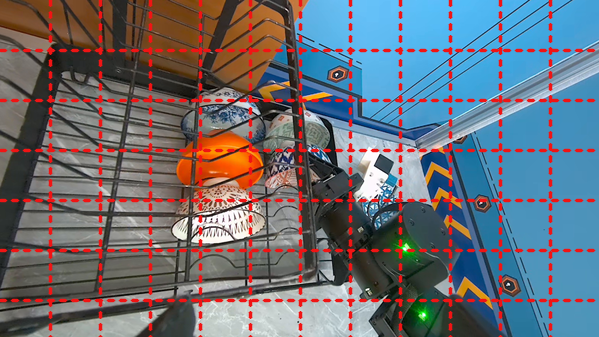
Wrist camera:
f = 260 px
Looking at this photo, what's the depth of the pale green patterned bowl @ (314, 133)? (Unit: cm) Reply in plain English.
The camera's distance to the pale green patterned bowl @ (314, 133) comes out to 43.6 cm.
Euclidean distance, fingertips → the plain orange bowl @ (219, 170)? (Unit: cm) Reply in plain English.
The distance from the fingertips to the plain orange bowl @ (219, 170) is 29.5 cm.
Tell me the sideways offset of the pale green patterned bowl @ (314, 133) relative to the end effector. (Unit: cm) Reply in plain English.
The lateral offset of the pale green patterned bowl @ (314, 133) from the gripper fingertips is 0.5 cm to the left.
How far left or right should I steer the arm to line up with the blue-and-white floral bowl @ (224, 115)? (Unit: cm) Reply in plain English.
Measured left/right from the fingertips, the blue-and-white floral bowl @ (224, 115) sits 12.9 cm to the left.
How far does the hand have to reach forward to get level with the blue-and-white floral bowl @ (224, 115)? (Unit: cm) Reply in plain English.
Counting only the direction the gripper points, the blue-and-white floral bowl @ (224, 115) is ahead of the jaw tips by 28.5 cm.
